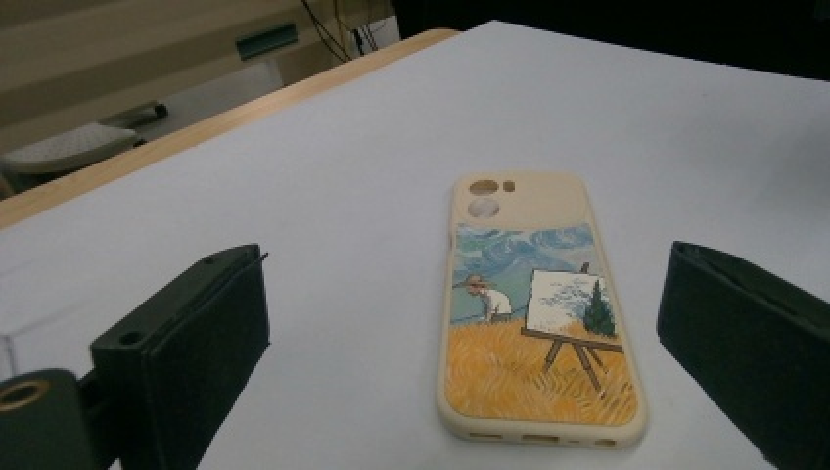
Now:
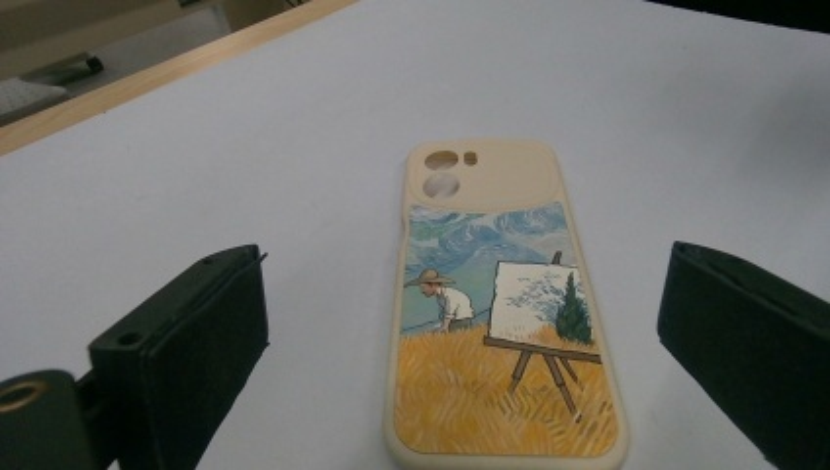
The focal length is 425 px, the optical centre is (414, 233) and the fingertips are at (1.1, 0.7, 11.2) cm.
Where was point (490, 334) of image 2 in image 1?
[526, 327]
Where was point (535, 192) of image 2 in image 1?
[566, 215]
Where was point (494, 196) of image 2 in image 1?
[530, 217]
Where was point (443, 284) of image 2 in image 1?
[486, 286]
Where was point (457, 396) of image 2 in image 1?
[498, 374]
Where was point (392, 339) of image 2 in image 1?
[443, 328]
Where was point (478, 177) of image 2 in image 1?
[516, 201]
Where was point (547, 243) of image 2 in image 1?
[576, 256]
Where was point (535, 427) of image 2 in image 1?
[565, 400]
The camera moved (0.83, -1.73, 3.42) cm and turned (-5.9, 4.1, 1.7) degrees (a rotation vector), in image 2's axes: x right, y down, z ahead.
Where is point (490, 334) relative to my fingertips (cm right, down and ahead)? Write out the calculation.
In image 1: (526, 327)
Lens distortion: small
Without the rotation = (526, 327) rotated by (5.9, -4.1, -1.7) degrees = (494, 278)
Parallax in y = 278 − 334 = -56 px
Pixels from centre = 278 − 233 = 45 px
Depth = (focal length × move down − pixels from centre × move ahead) / parallax = (425 × (-1.73) − 45 × 3.42) / (-56) = (-735.25 − 153.9) / (-56) = -889.15 / (-56) = 15.9 cm
Right of the camera = (x − centre x) × depth / focal length = (490 − 414) × 15.9 / 425 = 2.8 cm
Down from the camera = (y − centre y) × depth / focal length = (334 − 233) × 15.9 / 425 = 3.8 cm
Offset = (right, down, depth) − fingertips = (2.8, 3.8, 15.9) − (1.1, 0.7, 11.2) = (1.7, 3.1, 4.7) cm
Between the fingers? no
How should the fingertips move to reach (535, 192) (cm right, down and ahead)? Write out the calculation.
In image 1: (566, 215)
Lens distortion: small
Without the rotation = (566, 215) rotated by (5.9, -4.1, -1.7) degrees = (533, 168)
Parallax in y = 168 − 192 = -24 px
Pixels from centre = 168 − 233 = -65 px
Depth = (focal length × move down − pixels from centre × move ahead) / parallax = (425 × (-1.73) − (-65) × 3.42) / (-24) = (-735.25 − (-222.3)) / (-24) = -512.95 / (-24) = 21.4 cm
Right of the camera = (x − centre x) × depth / focal length = (535 − 414) × 21.4 / 425 = 6.1 cm
Down from the camera = (y − centre y) × depth / focal length = (192 − 233) × 21.4 / 425 = -2.1 cm
Offset = (right, down, depth) − fingertips = (6.1, -2.1, 21.4) − (1.1, 0.7, 11.2) = (5.0, -2.8, 10.2) cm
Between the fingers? no
